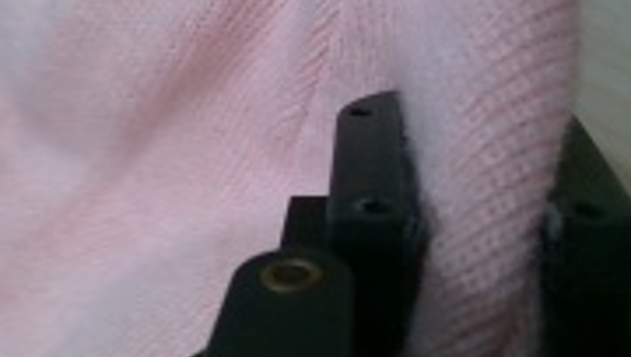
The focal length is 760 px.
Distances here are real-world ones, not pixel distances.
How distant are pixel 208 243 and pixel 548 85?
0.332ft

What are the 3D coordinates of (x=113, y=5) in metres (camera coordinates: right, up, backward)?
(-0.048, 0.042, -0.183)

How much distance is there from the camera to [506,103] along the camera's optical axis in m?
0.086

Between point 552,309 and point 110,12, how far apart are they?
0.138m

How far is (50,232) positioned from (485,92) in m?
0.140

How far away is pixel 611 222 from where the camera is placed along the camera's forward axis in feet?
0.252

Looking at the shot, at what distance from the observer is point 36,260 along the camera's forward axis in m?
0.196

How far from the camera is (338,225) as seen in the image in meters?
0.080

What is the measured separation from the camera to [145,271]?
0.587 feet

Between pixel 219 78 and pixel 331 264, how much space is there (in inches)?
4.20

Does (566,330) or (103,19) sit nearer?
(566,330)

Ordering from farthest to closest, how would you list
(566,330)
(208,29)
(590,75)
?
(208,29) → (590,75) → (566,330)

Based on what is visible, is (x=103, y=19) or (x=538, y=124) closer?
(x=538, y=124)

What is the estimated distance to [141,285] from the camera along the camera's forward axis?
17.8 cm

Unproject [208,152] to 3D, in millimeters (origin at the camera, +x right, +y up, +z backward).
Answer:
(-24, 6, -177)

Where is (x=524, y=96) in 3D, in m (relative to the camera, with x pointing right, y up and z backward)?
(0.024, 0.009, -0.086)

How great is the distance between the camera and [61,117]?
0.195m

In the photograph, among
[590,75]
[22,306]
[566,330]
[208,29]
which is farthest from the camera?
[22,306]

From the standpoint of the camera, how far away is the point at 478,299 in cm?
8.1

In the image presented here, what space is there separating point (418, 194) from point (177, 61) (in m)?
0.103

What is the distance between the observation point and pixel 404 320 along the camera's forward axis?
3.29 inches

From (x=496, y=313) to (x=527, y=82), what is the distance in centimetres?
2.6
